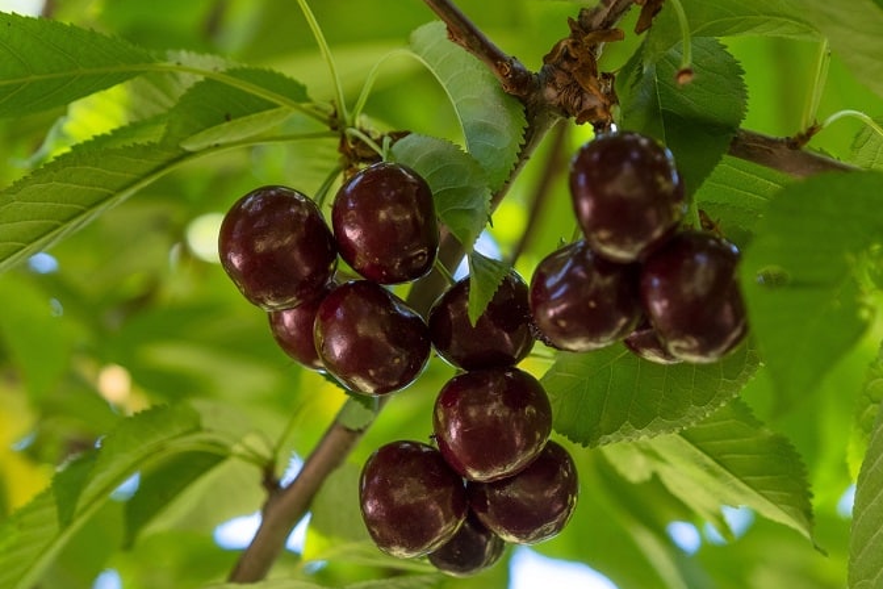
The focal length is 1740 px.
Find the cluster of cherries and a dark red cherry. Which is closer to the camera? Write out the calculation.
Cluster of cherries: pixel (393, 353), depth ≈ 34.6 cm
Dark red cherry: pixel (694, 296), depth ≈ 30.5 cm
Comparison: 30.5 < 34.6
Answer: dark red cherry
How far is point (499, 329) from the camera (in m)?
0.35
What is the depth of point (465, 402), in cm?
34.5
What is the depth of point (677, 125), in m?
0.34
